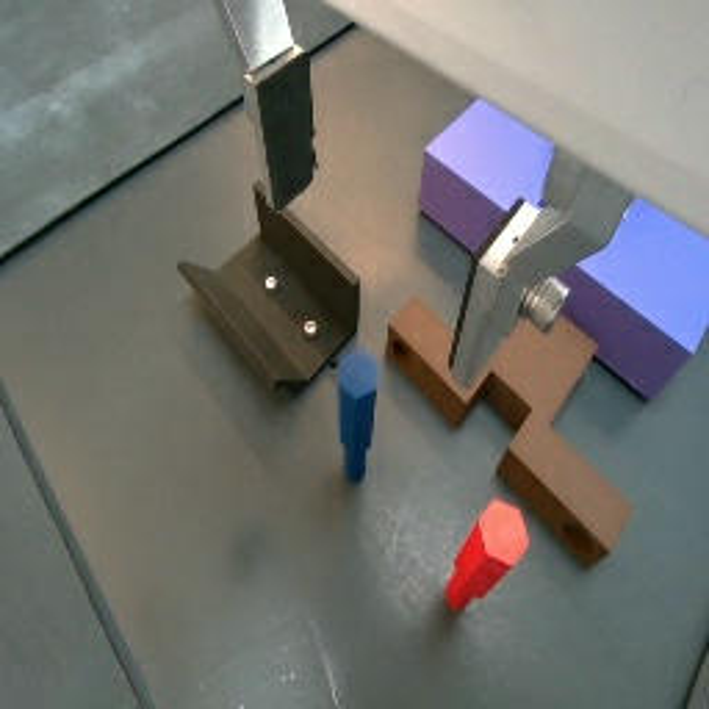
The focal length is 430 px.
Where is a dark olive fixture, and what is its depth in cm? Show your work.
Position in the image: (281, 303)
Edge pixels: (236, 254), (335, 353)
Size in pixels = sqrt((335 - 236)^2 + (353 - 254)^2) = 140 px
True size ≈ 11.9 cm
Distance = focal length * true size / size in pixels = 430 * 11.9 / 140 = 36.5 cm
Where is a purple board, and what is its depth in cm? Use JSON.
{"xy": [486, 181], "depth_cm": 35.6}
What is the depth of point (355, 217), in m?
0.415
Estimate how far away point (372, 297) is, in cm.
37.4
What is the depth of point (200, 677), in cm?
25.3
